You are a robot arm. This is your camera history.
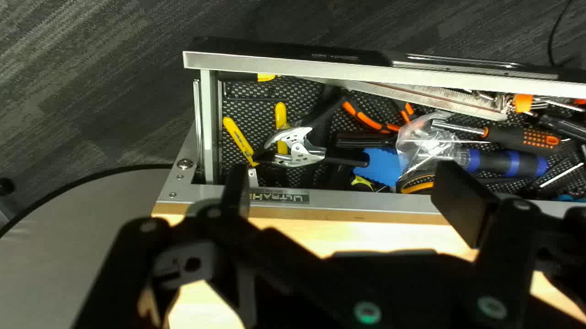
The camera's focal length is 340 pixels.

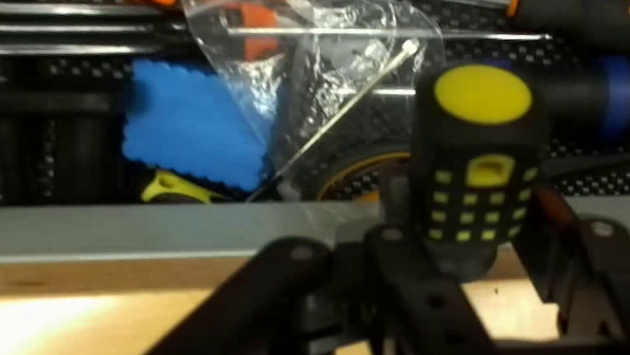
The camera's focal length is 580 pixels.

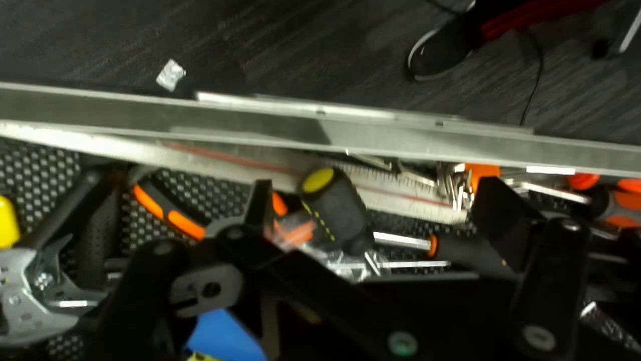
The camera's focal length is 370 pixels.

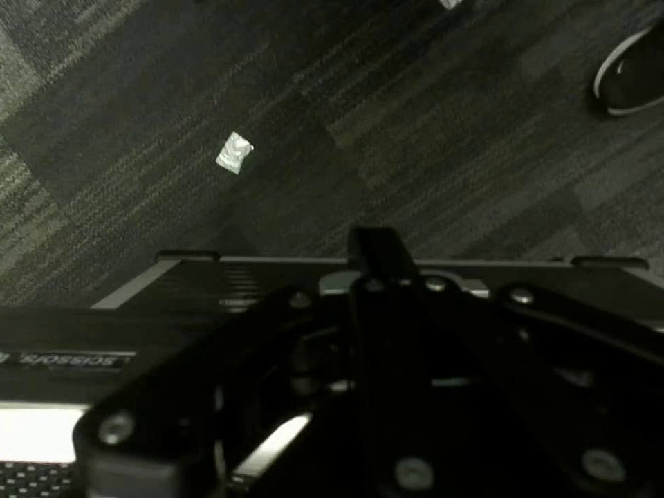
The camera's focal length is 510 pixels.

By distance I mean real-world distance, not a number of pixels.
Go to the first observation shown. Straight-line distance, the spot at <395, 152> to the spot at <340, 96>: 5 in.
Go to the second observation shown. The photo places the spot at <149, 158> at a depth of 12 in.
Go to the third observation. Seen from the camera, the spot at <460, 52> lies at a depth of 41 in.
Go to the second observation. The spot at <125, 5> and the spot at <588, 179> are 11 in apart.
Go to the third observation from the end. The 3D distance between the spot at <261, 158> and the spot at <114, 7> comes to 4 in.
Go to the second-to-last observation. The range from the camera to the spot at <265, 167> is 10 in.
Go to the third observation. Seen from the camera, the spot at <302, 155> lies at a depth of 10 in.
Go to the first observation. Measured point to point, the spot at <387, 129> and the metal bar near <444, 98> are 3 in apart.
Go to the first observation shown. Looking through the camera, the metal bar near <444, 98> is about 18 in away.
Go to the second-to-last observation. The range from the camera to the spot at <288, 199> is 10 in.
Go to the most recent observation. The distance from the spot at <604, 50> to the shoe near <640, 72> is 3 in.
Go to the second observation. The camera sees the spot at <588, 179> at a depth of 14 in.
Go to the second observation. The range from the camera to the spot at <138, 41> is 11 in.
